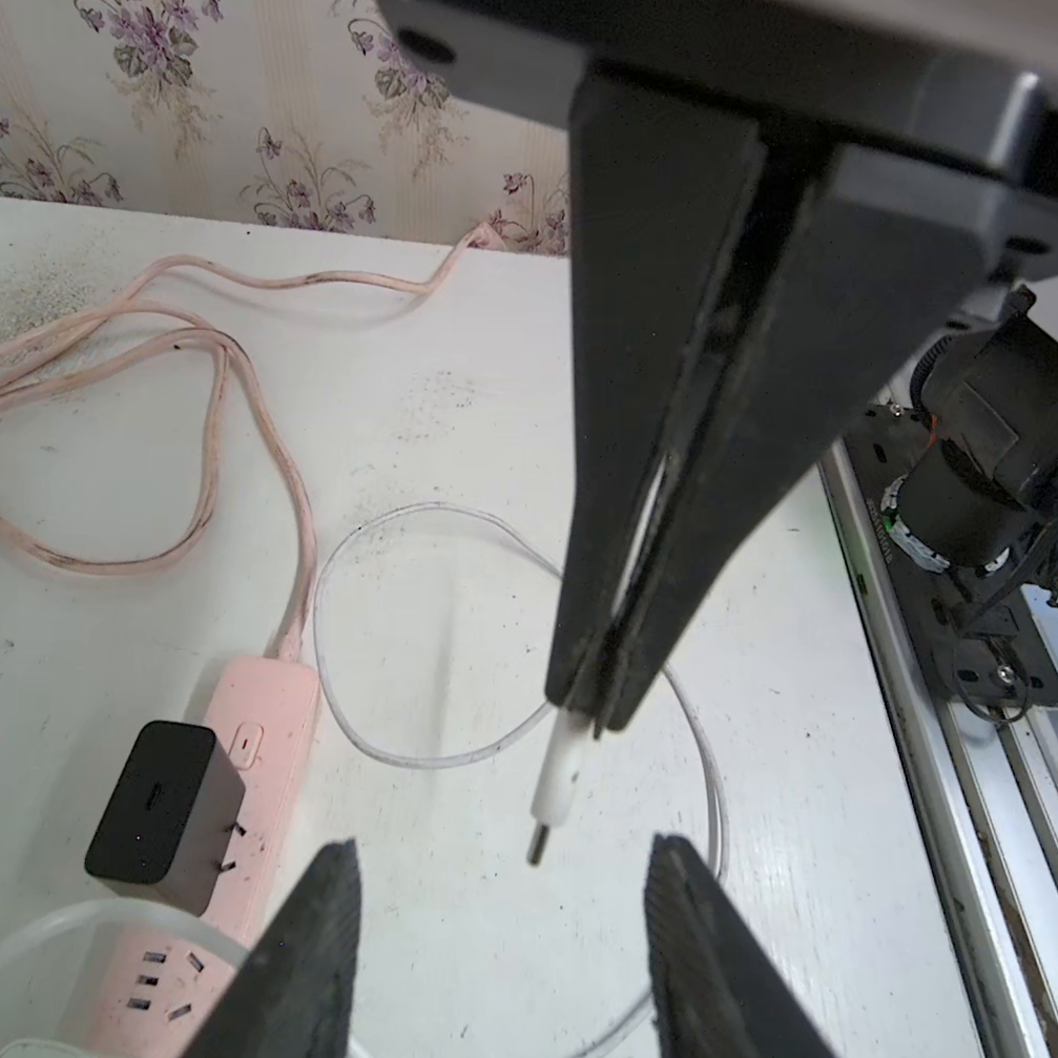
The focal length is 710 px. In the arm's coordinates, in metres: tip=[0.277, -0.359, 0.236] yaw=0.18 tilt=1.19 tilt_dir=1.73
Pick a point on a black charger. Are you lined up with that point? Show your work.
Black charger: pixel (167, 810)
Where the gripper would land if it went straight down: (487, 1031)
Error right in the picture ≈ -0.108 m
Error up in the picture ≈ 0.049 m
Picture right, in the arm's axes = (cos(yaw), sin(yaw)) = (cos(0.18), sin(0.18)) = (0.984, 0.179)
Picture up, in the arm's axes = (-sin(yaw), cos(yaw)) = (-0.179, 0.984)
Move = error right · picture right + error up · picture up = -0.108 · (0.984, 0.179) + 0.049 · (-0.179, 0.984) = (-0.115, 0.029) m
Target = tip + move = (0.277, -0.359) + (-0.115, 0.029) = (0.162, -0.330) m
Distance to move = √((-0.115)² + 0.029²) = 0.119 m
Lined up (within 0.02 m)? 0.119 ≥ 0.02, so no
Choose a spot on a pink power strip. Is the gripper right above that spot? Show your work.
Pink power strip: pixel (267, 744)
Where the gripper would land if it went straight down: (487, 1031)
Error right in the picture ≈ -0.094 m
Error up in the picture ≈ 0.090 m
Picture right, in the arm's axes = (cos(yaw), sin(yaw)) = (cos(0.18), sin(0.18)) = (0.984, 0.179)
Picture up, in the arm's axes = (-sin(yaw), cos(yaw)) = (-0.179, 0.984)
Move = error right · picture right + error up · picture up = -0.094 · (0.984, 0.179) + 0.090 · (-0.179, 0.984) = (-0.109, 0.072) m
Target = tip + move = (0.277, -0.359) + (-0.109, 0.072) = (0.168, -0.287) m
Distance to move = √((-0.109)² + 0.072²) = 0.131 m
Lined up (within 0.02 m)? 0.131 ≥ 0.02, so no
